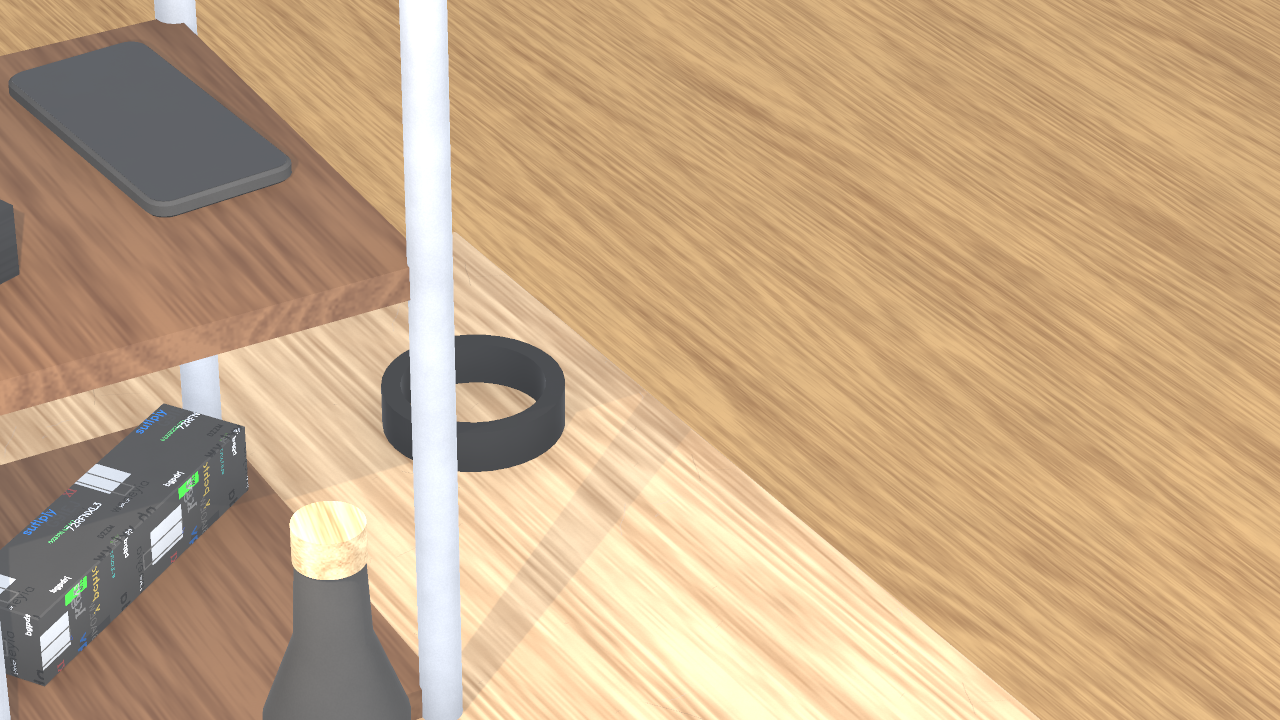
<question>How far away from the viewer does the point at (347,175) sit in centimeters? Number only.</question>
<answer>346</answer>
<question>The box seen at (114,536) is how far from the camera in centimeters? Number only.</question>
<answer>170</answer>
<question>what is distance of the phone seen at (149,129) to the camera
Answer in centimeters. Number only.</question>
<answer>163</answer>
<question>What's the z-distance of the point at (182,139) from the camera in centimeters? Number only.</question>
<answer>162</answer>
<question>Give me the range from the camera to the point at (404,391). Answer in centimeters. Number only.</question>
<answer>189</answer>
